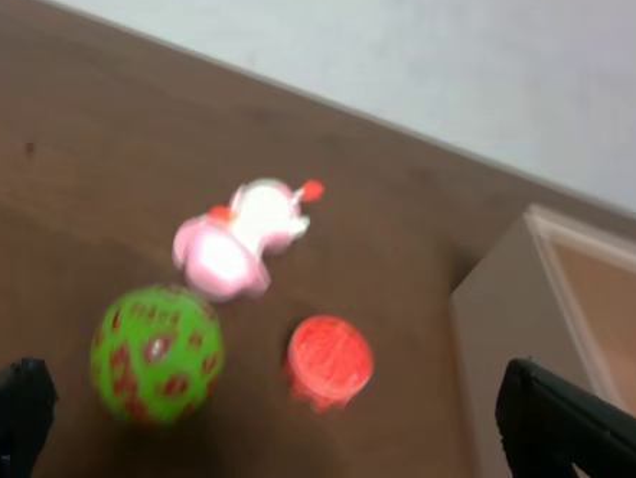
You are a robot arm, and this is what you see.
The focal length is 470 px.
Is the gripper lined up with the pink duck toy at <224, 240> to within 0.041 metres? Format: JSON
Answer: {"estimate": false}
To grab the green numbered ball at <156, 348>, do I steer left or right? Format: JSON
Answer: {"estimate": "left"}
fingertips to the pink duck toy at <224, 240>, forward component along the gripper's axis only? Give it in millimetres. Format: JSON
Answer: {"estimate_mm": 187}
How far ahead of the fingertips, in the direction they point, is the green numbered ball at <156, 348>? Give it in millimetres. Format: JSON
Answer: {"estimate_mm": 92}
